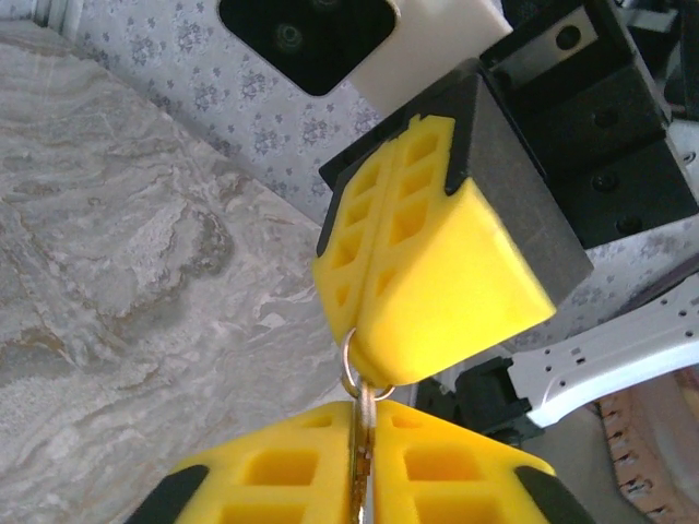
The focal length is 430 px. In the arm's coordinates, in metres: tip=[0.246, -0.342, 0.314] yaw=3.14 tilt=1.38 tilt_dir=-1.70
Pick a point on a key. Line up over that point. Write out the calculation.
Key: pixel (365, 404)
Where the gripper would land: (360, 423)
Offset right in the picture ≈ -0.007 m
Offset up in the picture ≈ -0.005 m, ignoring height (the point only appears above the landing spot because of the viewpoint)
Picture right, in the arm's axes = (cos(yaw), sin(yaw)) = (cos(3.14), sin(3.14)) = (-1.000, 0.002)
Picture up, in the arm's axes = (-sin(yaw), cos(yaw)) = (-0.002, -1.000)
Move = offset right * picture right + offset up * picture up = -0.007 * (-1.000, 0.002) + (-0.005) * (-0.002, -1.000) = (0.007, 0.005) m
Target = tip + move = (0.246, -0.342) + (0.007, 0.005) = (0.253, -0.337) m
Distance to move = sqrt(0.007^2 + 0.005^2) = 0.009 m
Lined up already (within 0.02 m)? 0.009 < 0.02, so yes
